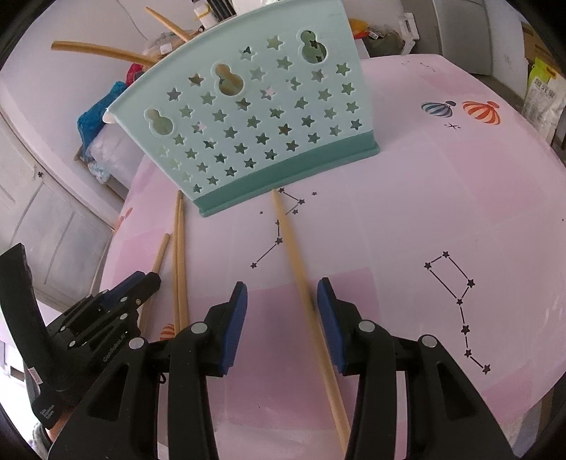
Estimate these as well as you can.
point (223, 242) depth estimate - 0.18 m
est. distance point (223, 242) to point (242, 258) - 0.03 m
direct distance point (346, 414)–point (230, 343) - 0.07 m
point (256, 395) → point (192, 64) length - 0.21 m
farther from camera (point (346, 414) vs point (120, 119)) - Point (120, 119)
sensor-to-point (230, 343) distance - 0.08 m
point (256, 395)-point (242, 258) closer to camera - Point (256, 395)
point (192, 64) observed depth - 0.10 m
